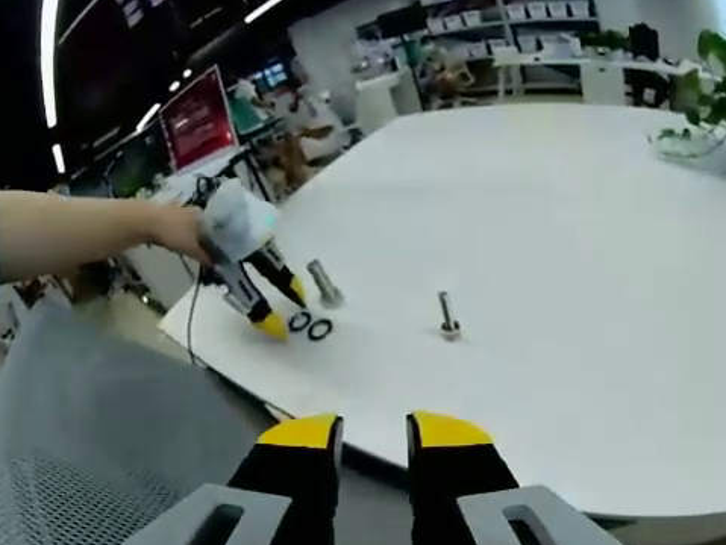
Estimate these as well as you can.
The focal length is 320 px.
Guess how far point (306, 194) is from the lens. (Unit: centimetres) approximately 83.6 cm
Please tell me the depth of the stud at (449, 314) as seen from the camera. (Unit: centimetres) approximately 31.6 cm
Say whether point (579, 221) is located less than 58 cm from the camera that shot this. yes
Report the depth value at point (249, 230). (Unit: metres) approximately 0.307 m
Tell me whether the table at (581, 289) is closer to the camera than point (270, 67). yes
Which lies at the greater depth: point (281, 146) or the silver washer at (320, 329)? point (281, 146)
